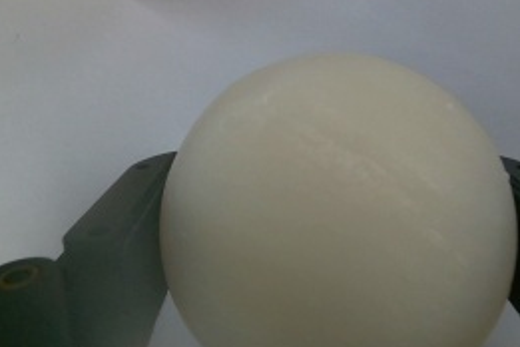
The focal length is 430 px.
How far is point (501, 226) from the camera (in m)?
0.073
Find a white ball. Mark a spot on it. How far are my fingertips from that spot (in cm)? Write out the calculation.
Where the fingertips would meet: pixel (324, 178), depth: about 11.2 cm
White ball: pixel (339, 226), depth: about 6.7 cm
Forward = object depth - fingertip depth = 6.7 - 11.2 = -4.5 cm
Right of the fingertips: about -0.1 cm
Down from the fingertips: about 0.5 cm
Total distance = sqrt(forward^2 + right^2 + down^2) = sqrt((-4.5)^2 + (-0.1)^2 + 0.5^2) = 4.5 cm
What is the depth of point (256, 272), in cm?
7.0
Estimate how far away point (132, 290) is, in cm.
7.0
